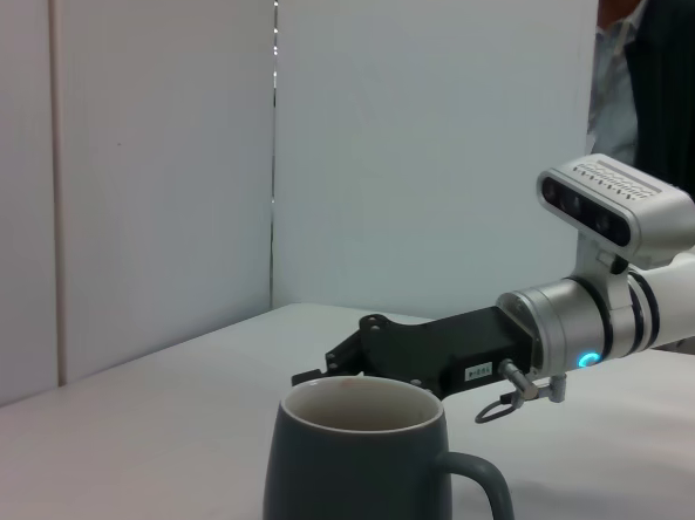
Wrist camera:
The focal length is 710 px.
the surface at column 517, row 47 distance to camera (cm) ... 84.9
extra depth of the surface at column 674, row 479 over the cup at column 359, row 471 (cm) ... 17.4
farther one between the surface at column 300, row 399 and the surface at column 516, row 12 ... surface at column 516, row 12
